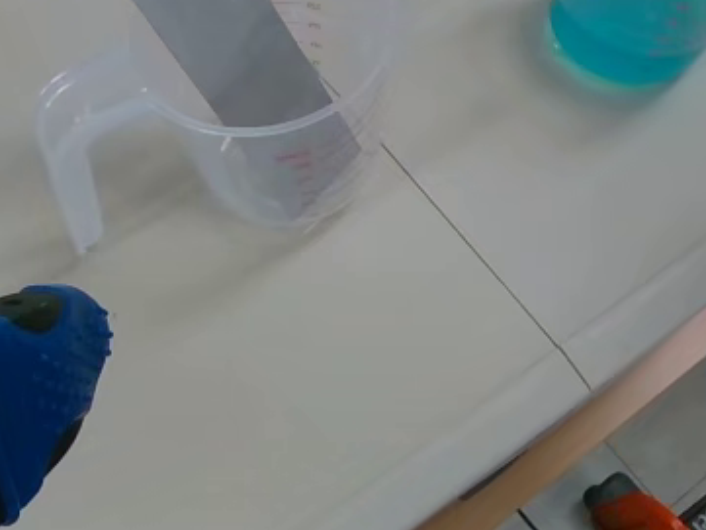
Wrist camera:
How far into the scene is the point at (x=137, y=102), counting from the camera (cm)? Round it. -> roughly 27 cm
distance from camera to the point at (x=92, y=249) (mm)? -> roughly 321 mm
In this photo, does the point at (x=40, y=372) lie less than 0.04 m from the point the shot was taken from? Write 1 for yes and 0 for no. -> 0
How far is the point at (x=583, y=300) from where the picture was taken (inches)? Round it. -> roughly 12 in
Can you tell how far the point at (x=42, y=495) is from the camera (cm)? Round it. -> roughly 27 cm
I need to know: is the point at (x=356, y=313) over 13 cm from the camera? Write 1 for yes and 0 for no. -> 1
